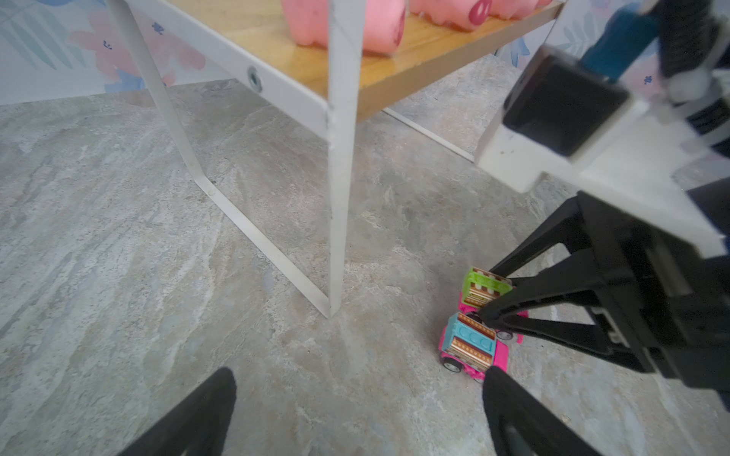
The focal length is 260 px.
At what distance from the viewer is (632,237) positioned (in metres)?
0.113

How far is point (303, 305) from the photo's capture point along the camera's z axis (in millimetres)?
209

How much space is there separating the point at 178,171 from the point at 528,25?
0.344 meters

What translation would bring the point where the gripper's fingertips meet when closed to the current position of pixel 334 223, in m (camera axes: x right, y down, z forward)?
(-0.011, -0.055, 0.024)

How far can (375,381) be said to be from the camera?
182 mm

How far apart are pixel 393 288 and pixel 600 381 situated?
0.567 feet

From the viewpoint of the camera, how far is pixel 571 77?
0.088 metres

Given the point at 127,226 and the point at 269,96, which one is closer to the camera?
the point at 269,96

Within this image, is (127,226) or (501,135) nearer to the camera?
(501,135)

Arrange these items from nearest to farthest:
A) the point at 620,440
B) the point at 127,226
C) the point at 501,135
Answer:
1. the point at 501,135
2. the point at 620,440
3. the point at 127,226

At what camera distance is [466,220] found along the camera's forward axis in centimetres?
28.6

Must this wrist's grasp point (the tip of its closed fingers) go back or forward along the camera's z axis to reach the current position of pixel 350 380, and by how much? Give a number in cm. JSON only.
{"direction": "forward", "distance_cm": 8.6}

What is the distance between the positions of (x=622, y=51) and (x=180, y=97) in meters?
0.464

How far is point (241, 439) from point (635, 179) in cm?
23.0

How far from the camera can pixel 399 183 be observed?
313mm

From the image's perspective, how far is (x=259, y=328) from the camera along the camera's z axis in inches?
7.64

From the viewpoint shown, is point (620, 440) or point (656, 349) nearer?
point (656, 349)

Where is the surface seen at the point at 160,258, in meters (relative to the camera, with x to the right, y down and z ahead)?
(-0.170, 0.021, 0.218)

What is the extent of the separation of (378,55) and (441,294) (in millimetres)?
185

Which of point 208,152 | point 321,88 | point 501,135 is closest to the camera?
point 321,88

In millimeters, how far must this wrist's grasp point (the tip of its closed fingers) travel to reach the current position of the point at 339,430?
97

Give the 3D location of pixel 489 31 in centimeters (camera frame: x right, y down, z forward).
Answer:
(7.3, -10.6, 14.5)

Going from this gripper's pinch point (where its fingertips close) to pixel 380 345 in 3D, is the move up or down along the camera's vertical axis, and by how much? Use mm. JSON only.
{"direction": "down", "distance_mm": 31}

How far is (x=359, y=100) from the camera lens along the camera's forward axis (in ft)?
0.283

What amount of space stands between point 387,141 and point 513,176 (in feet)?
0.878

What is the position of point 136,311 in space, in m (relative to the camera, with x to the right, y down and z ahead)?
(-0.167, 0.055, 0.191)

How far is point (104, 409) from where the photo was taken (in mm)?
156
